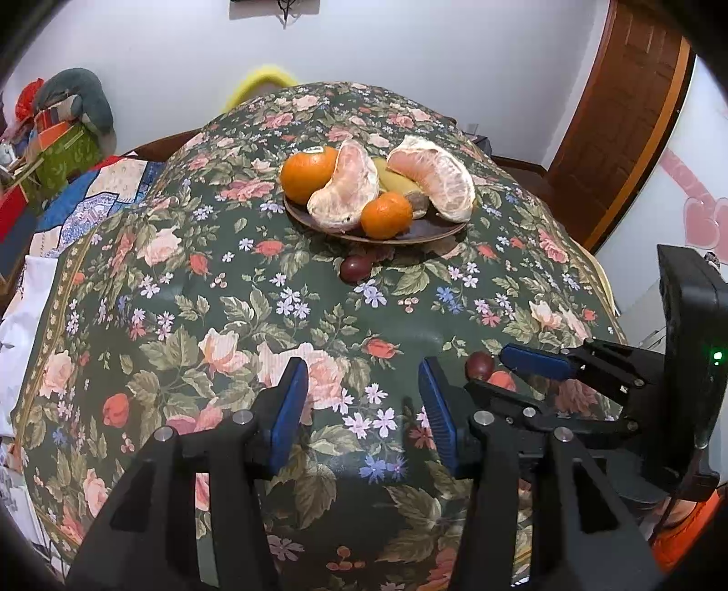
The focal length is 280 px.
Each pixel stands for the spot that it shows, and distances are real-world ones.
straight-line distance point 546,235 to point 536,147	209.6 cm
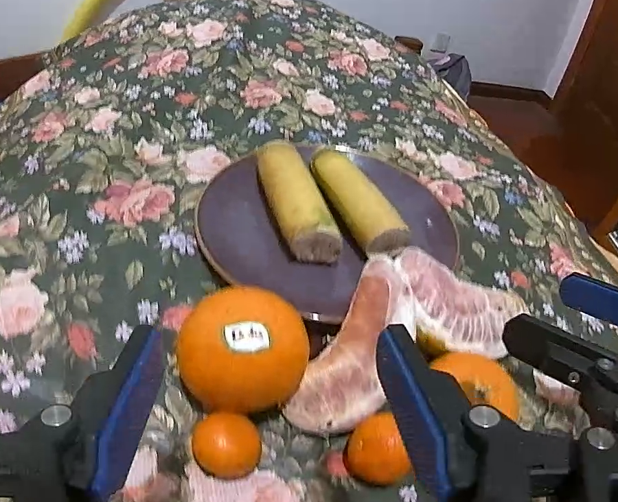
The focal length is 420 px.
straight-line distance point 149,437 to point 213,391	4.7 cm
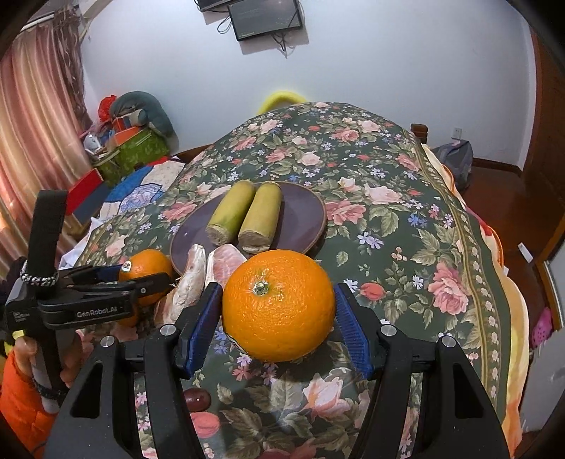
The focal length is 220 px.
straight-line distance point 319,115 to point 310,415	58.8 cm
